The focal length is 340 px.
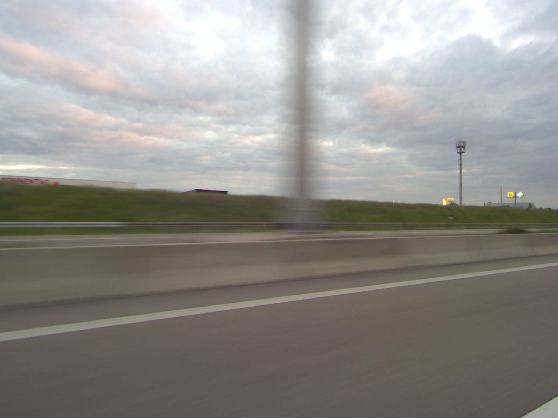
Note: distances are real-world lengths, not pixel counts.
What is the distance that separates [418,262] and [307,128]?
15.3 ft

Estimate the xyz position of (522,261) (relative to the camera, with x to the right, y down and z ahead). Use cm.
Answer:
(834, 172, 1212)

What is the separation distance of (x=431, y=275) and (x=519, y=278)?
2.10m

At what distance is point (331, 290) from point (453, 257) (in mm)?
5725

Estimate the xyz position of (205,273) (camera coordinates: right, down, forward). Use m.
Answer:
(-1.37, 1.16, 6.38)

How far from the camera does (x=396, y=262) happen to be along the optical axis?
9131 mm

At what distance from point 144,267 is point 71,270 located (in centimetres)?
110

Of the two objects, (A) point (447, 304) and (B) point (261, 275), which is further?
(B) point (261, 275)

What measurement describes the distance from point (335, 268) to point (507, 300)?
327cm

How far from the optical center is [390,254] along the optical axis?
9115 millimetres

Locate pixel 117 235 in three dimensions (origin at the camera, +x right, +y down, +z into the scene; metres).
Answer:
(-10.68, 1.66, 22.23)

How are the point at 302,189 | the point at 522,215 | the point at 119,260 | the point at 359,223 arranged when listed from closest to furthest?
the point at 119,260, the point at 302,189, the point at 359,223, the point at 522,215

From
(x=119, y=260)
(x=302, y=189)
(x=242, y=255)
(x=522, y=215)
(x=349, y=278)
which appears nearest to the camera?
(x=119, y=260)

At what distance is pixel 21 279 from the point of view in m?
4.85

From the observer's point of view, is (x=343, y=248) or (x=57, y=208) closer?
(x=343, y=248)

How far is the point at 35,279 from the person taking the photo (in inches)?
194

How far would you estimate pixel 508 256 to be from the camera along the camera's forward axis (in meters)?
12.1

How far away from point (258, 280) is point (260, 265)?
12.5 inches

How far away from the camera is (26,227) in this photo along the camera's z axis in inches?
755

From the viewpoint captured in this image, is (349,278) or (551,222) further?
(551,222)

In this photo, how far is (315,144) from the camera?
903cm

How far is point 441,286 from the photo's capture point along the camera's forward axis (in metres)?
7.44

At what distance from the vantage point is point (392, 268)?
8.92m
